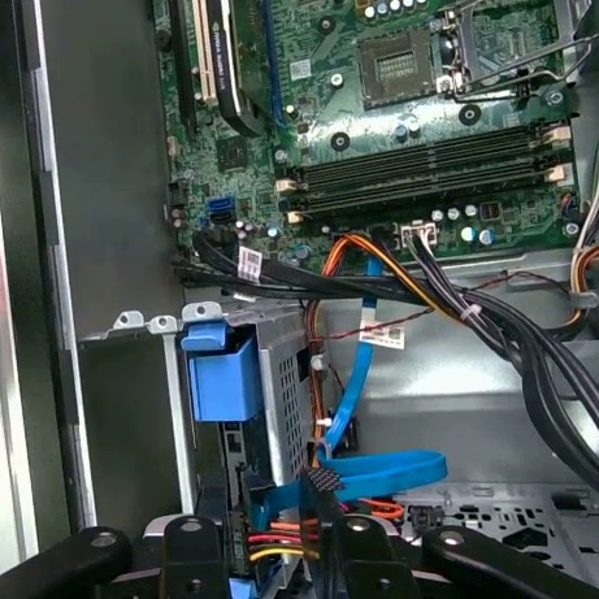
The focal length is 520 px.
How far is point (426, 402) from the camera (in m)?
0.325
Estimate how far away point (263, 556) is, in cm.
20.6
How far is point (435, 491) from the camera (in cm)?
32.3
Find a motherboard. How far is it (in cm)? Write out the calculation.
Location: (386, 108)
Endpoints: (166, 125), (572, 106)
Span in pixels = √((572 - 166)² + (125 - 106)²) = 406 px
True span ≈ 24.7 cm
Depth = focal length × true span / span in pixels = 520 × 24.7 / 406 = 31.6 cm
